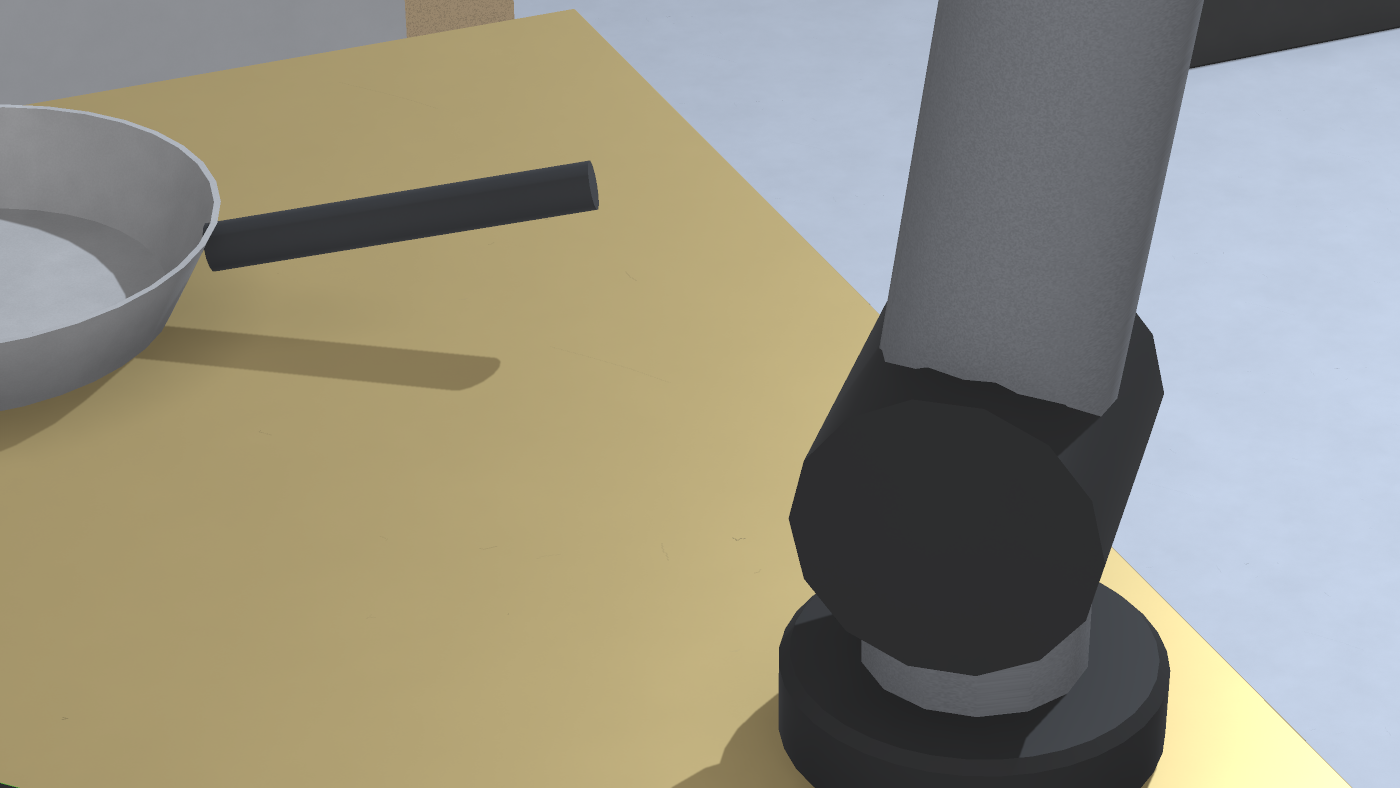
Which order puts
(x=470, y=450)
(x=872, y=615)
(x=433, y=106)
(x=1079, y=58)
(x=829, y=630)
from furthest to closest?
(x=433, y=106) → (x=470, y=450) → (x=829, y=630) → (x=872, y=615) → (x=1079, y=58)

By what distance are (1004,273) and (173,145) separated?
57.5cm

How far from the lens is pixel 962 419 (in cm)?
103.2

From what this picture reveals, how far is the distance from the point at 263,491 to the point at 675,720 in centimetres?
23.1

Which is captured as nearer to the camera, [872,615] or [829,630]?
[872,615]

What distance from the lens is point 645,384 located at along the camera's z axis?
1.38 metres

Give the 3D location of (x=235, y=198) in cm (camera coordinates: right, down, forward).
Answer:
(-22.0, -9.3, 153.5)

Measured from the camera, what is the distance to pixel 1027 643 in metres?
1.07

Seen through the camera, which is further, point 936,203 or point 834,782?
point 834,782

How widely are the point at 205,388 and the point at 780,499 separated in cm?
26.0

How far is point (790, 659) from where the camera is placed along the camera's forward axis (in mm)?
1140

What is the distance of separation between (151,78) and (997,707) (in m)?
1.06

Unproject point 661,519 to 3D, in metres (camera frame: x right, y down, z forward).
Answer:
(-0.015, 0.050, 1.285)

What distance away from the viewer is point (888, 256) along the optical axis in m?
2.99

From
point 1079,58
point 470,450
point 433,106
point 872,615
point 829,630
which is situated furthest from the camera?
point 433,106

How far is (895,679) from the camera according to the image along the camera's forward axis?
1.12 metres

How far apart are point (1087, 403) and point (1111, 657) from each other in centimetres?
12.3

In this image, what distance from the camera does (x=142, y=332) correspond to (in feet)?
4.55

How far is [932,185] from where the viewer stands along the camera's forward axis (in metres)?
1.03

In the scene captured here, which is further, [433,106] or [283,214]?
[433,106]

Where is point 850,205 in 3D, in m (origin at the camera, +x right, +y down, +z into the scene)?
(0.143, -0.180, 3.084)

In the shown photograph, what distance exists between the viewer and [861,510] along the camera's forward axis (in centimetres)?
106.0

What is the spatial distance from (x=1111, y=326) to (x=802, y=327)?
1.270ft
